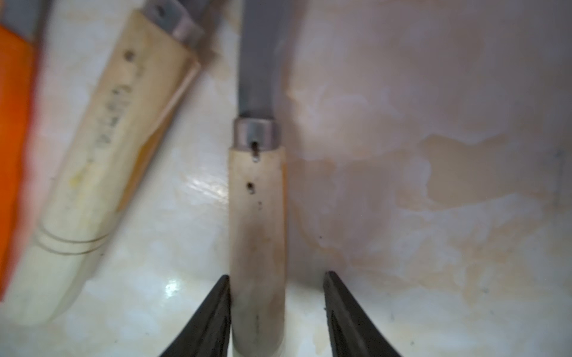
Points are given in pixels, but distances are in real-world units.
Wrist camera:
Straight-line distance, pixel (x=190, y=71) to pixel (x=399, y=303): 0.133 metres.
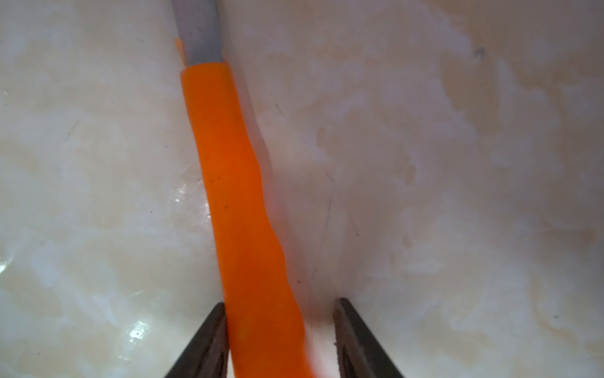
Straight-line distance, pixel (x=343, y=255) to pixel (x=433, y=362): 0.059 metres.
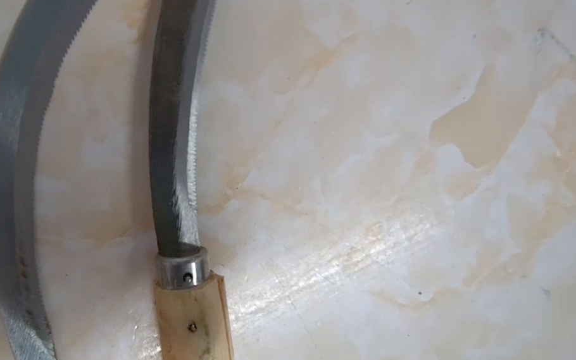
Straight-line distance, pixel (x=356, y=354) to pixel (x=323, y=232): 0.048 metres.
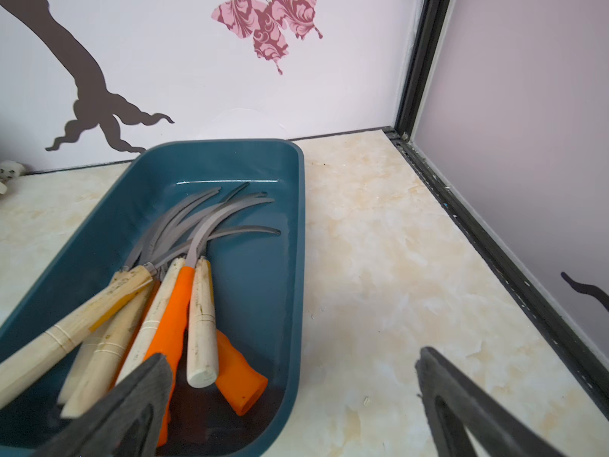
Straight-line distance, pixel (x=332, y=75) to pixel (x=137, y=321): 0.490 metres.
